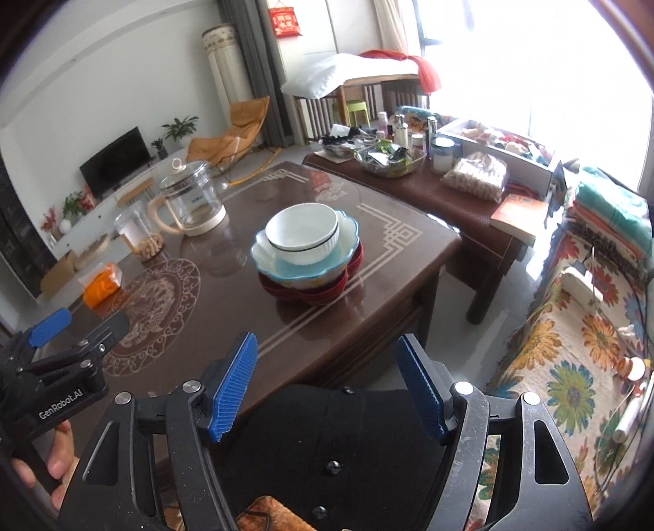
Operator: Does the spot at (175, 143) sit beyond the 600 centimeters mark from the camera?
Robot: nope
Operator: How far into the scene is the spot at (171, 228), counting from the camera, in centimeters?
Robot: approx. 63.5 centimeters
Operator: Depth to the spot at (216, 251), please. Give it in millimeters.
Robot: approx. 582 millimeters
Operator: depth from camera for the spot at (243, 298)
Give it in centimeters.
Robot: approx. 45.7 centimeters
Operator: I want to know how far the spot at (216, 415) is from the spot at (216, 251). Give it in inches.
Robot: approx. 22.3 inches
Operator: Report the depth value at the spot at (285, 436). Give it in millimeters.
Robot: approx. 240 millimeters
